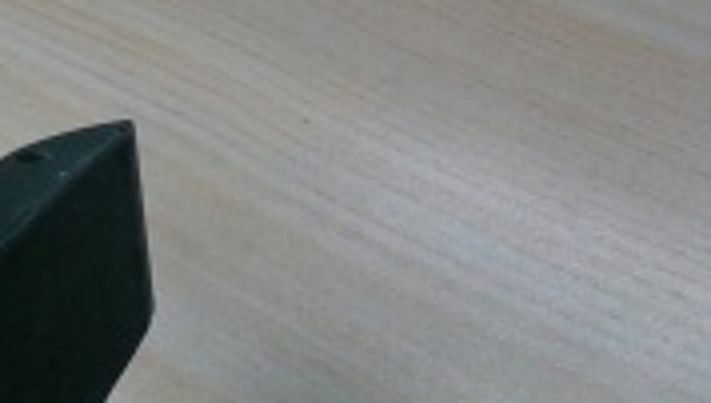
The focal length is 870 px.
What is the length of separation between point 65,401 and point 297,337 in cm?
5.0

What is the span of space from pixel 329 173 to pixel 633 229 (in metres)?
0.046

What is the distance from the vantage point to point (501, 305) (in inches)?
4.71

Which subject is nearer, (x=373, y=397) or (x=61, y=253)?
(x=61, y=253)

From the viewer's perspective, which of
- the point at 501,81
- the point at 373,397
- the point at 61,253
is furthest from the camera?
the point at 501,81

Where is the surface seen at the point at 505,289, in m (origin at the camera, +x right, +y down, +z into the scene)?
(0.021, 0.012, 0.121)

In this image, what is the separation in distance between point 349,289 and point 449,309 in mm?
14

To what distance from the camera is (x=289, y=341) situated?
0.402 feet

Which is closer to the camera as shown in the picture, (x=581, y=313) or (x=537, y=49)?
(x=581, y=313)

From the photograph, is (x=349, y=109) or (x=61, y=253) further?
(x=349, y=109)

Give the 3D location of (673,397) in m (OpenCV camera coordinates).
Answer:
(0.041, 0.025, 0.110)

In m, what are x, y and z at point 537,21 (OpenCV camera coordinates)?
(0.031, -0.031, 0.144)

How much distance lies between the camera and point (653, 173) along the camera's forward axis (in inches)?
4.96

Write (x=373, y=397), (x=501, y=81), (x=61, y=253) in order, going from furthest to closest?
(x=501, y=81) > (x=373, y=397) > (x=61, y=253)

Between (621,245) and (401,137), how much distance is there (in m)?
0.038

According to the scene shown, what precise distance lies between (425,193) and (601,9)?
4.6 cm

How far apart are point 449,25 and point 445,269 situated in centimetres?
4.6

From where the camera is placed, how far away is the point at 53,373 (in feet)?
0.239

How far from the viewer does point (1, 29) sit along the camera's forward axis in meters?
0.161

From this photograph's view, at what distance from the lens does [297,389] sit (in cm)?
11.9

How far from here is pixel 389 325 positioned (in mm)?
121

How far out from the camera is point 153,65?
15.2cm

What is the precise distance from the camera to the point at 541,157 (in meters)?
0.130
